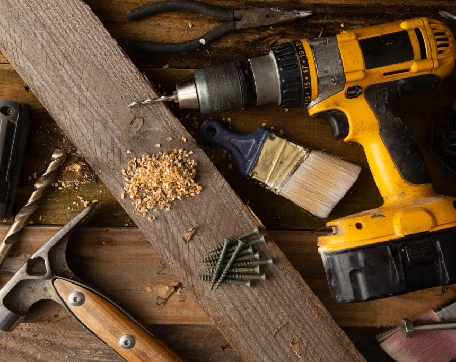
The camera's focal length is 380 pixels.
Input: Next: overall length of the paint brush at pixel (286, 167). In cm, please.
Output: 15 centimeters
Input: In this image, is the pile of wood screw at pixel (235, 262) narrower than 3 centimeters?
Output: no
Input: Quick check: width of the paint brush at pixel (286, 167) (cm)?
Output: 5 centimeters
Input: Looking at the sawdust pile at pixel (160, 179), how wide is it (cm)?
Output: 7 centimeters
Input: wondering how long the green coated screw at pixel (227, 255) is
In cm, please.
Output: 5 centimeters
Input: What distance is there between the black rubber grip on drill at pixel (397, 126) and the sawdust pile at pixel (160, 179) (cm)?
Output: 21 centimeters
